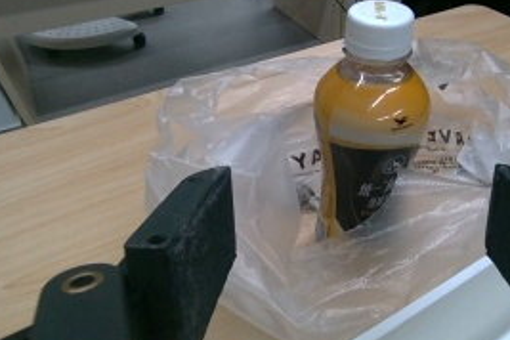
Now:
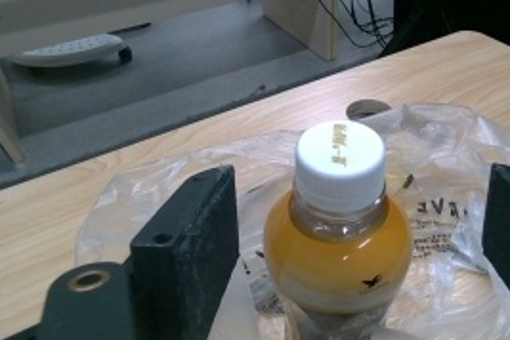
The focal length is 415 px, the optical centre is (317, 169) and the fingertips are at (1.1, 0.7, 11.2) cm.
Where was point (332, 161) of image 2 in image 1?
[376, 18]
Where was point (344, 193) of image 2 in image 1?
[384, 42]
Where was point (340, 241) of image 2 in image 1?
[378, 87]
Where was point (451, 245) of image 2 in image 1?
[457, 164]
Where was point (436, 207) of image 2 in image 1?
[444, 136]
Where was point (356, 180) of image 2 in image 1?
[394, 30]
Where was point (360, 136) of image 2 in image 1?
[394, 7]
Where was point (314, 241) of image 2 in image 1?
[357, 88]
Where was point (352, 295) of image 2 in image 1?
[385, 130]
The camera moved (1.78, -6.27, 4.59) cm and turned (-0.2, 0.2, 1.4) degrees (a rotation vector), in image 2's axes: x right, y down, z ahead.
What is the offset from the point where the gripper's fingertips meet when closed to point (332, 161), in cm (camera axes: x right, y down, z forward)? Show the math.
In image 1: (376, 18)
Lens distortion: small
Corrected for the turn = (376, 18) rotated by (0.2, -0.2, -1.4) degrees = (371, 15)
Shift in y = 15 − 161 = -146 px
Pixels from centre = 15 − 169 = -154 px
Depth = (focal length × move down − pixels from centre × move ahead) ÷ shift = (415 × (-6.27) − (-154) × 4.59) ÷ (-146) = (-2602.05 − (-706.86)) ÷ (-146) = -1895.19 ÷ (-146) = 13.0 cm
Right of the camera = (x − centre x) × depth ÷ focal length = (332 − 317) × 13.0 ÷ 415 = 0.5 cm
Down from the camera = (y − centre y) × depth ÷ focal length = (161 − 169) × 13.0 ÷ 415 = -0.3 cm
Offset = (right, down, depth) − fingertips = (0.5, -0.3, 13.0) − (1.1, 0.7, 11.2) = (-0.6, -1.0, 1.8) cm
Between the fingers? no
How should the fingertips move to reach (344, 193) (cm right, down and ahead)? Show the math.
In image 1: (384, 42)
Lens distortion: small
Corrected for the turn = (384, 42) rotated by (0.2, -0.2, -1.4) degrees = (379, 39)
Shift in y = 39 − 193 = -154 px
Pixels from centre = 39 − 169 = -130 px
Depth = (focal length × move down − pixels from centre × move ahead) ÷ shift = (415 × (-6.27) − (-130) × 4.59) ÷ (-154) = (-2602.05 − (-596.7)) ÷ (-154) = -2005.35 ÷ (-154) = 13.0 cm
Right of the camera = (x − centre x) × depth ÷ focal length = (344 − 317) × 13.0 ÷ 415 = 0.8 cm
Down from the camera = (y − centre y) × depth ÷ focal length = (193 − 169) × 13.0 ÷ 415 = 0.8 cm
Offset = (right, down, depth) − fingertips = (0.8, 0.8, 13.0) − (1.1, 0.7, 11.2) = (-0.3, 0.1, 1.8) cm
Between the fingers? no
